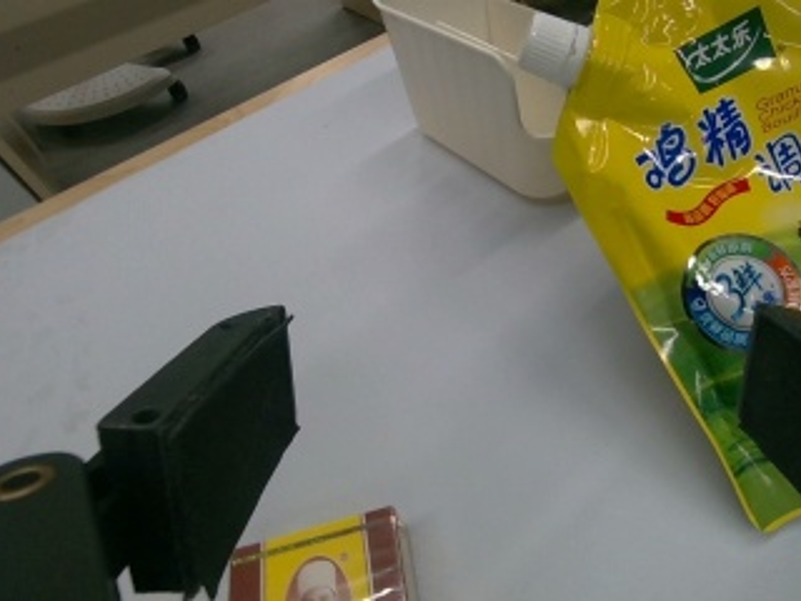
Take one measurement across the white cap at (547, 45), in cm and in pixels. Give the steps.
Actual size ≈ 2.0 cm
Opposite edges: (528, 38), (582, 59)
Size in pixels = sqrt((582 - 528)^2 + (59 - 38)^2) = 58 px
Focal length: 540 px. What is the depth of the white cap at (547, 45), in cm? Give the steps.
Depth = focal length * actual size / size in pixels = 540 * 2.0 / 58 = 18.6 cm
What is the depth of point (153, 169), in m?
0.386
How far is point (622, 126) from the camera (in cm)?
19.3
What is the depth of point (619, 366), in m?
0.240
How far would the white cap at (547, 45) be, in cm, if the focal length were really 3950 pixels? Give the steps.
Depth = focal length * actual size / size in pixels = 3950 * 2.0 / 58 = 136.2 cm
